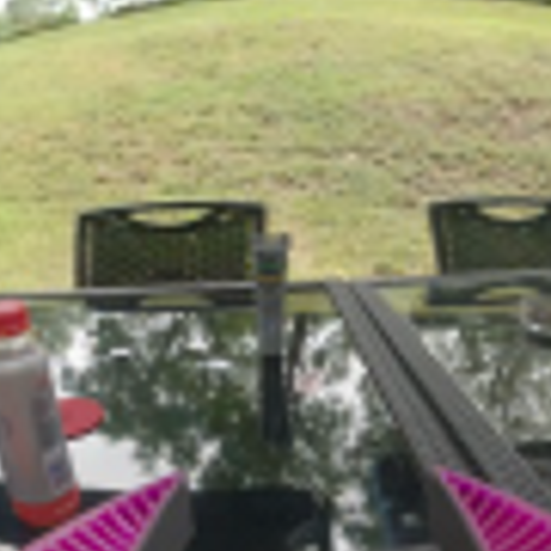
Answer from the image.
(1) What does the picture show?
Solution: A gripper with pink ridged fingers is over a reflective glass table outdoors, with a red-capped bottle on it, two dark chairs behind it and a grassy slope beyond.
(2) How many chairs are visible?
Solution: Two chairs
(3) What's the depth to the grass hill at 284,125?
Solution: 4.03 metres
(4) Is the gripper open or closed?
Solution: The gripper is open.
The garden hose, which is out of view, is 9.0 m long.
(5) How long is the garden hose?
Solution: The garden hose is 9.0 m long.
